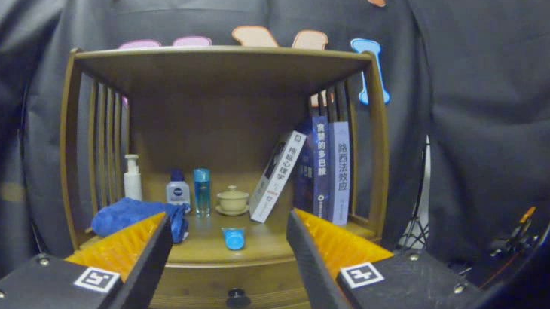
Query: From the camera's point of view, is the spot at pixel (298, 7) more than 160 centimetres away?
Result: No
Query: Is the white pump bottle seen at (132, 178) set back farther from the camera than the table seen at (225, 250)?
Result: Yes
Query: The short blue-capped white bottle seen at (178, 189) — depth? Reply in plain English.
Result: About 59.8 centimetres.
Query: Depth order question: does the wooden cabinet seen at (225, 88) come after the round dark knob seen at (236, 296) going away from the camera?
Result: Yes
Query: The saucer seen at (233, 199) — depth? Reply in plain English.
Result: 60.2 centimetres from the camera.
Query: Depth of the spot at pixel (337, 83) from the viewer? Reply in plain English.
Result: 57.5 centimetres.
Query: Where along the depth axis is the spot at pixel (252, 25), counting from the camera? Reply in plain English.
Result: Roughly 72.4 centimetres from the viewpoint.
